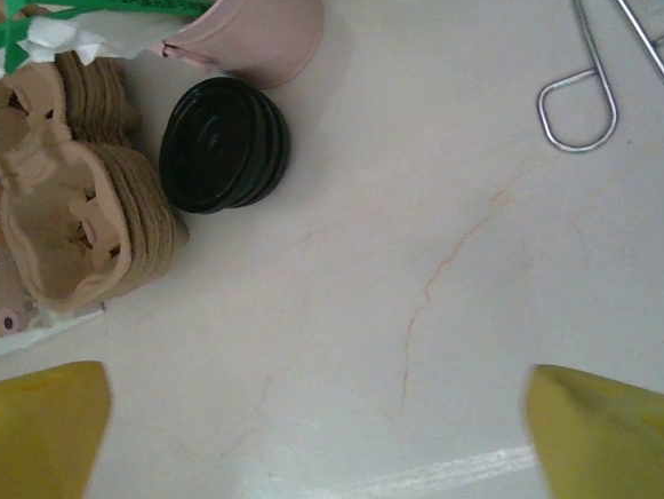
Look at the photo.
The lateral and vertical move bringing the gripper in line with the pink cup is 3.5 cm left and 5.3 cm up.
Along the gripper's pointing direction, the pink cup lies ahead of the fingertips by 22.1 cm.
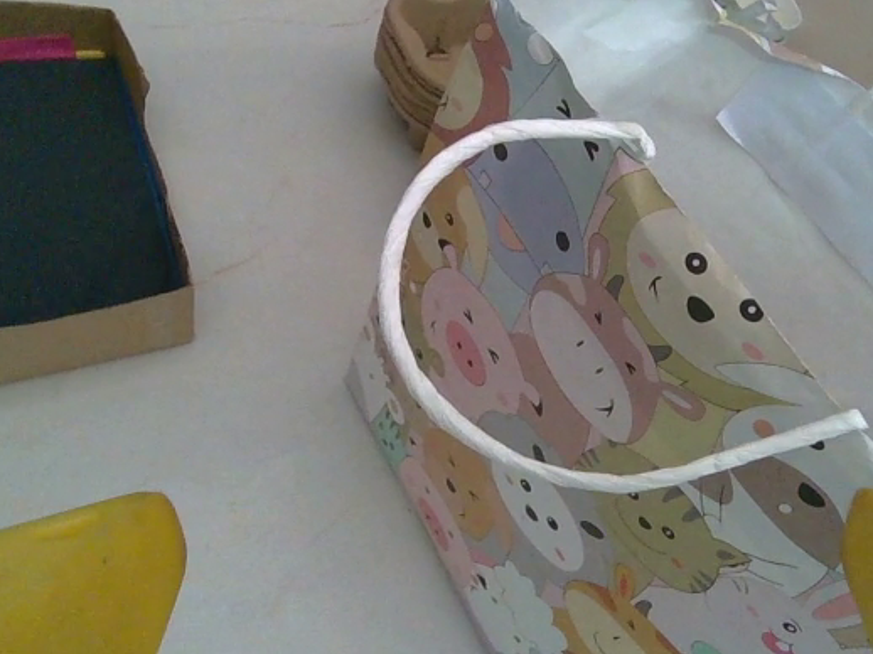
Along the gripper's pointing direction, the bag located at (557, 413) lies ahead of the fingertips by 10.6 cm.
